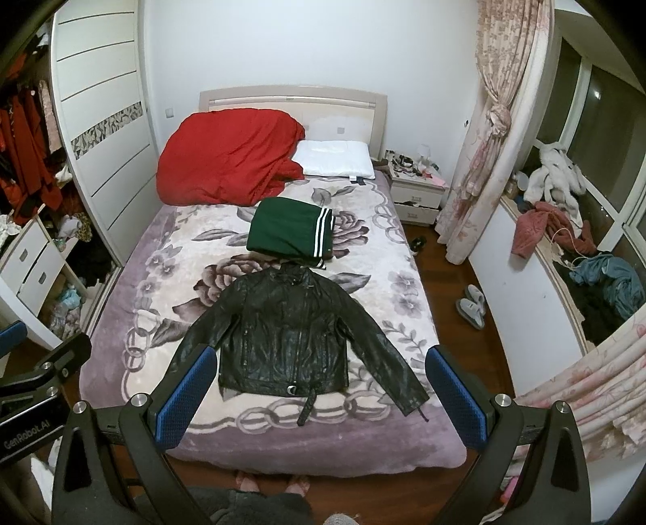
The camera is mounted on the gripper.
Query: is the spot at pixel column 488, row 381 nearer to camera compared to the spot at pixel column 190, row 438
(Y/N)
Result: N
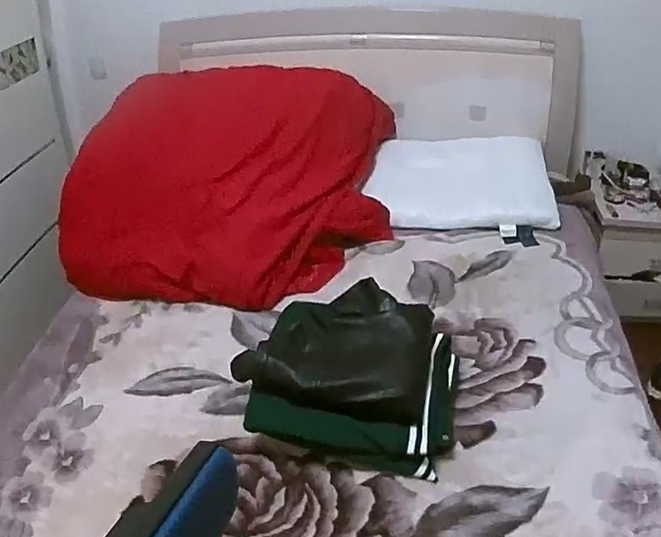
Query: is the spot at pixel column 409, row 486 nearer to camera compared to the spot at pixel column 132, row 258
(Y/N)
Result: Y
